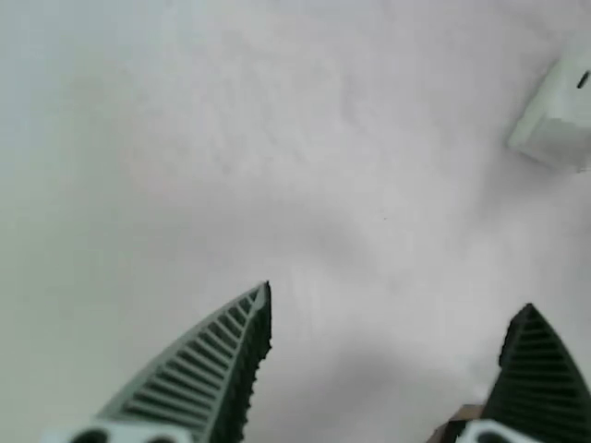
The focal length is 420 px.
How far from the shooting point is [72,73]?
0.736 ft

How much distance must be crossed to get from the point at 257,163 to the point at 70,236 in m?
0.120

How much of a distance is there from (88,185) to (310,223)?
127 mm

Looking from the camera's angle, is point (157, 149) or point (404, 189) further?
point (157, 149)

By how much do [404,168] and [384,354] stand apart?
9.1 cm

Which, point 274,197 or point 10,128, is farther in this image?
point 10,128

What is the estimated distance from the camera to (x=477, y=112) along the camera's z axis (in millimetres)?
181

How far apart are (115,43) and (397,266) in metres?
0.182

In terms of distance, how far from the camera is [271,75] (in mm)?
199

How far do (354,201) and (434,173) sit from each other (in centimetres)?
3.8

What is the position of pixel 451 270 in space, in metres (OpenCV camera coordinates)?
(0.072, 0.022, 0.193)

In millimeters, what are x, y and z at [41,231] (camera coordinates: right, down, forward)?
(-149, 5, 244)

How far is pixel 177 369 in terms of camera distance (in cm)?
9.1

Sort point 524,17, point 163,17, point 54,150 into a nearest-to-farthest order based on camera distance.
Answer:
point 524,17 < point 163,17 < point 54,150

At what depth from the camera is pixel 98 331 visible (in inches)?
9.63

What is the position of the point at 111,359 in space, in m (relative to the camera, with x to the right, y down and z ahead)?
(-0.108, 0.080, 0.245)

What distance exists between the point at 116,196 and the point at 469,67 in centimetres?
18.6

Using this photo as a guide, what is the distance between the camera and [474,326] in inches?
7.64

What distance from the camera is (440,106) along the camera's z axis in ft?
0.603

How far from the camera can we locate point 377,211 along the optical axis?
0.197 metres

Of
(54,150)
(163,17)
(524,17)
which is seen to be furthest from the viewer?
(54,150)

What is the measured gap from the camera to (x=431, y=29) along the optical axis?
0.592 feet

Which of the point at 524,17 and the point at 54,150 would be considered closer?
the point at 524,17
